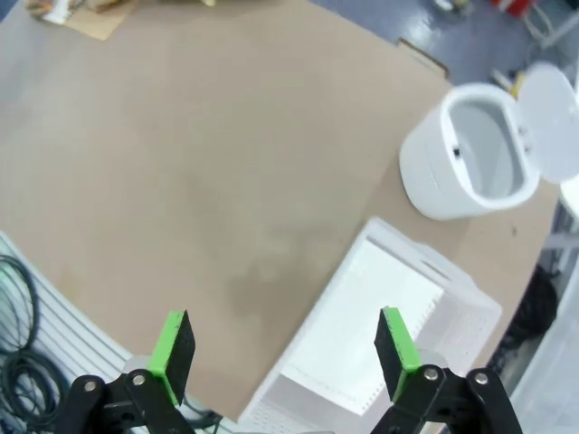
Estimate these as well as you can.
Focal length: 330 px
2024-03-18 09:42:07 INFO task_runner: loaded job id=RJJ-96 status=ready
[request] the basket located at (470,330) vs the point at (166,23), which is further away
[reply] the point at (166,23)
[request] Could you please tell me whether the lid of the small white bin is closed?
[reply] No, the lid is open.
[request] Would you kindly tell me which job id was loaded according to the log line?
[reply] The job id that was loaded is RJJ-96.
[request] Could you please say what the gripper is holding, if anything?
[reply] Nothing
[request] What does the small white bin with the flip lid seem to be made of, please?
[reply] White plastic
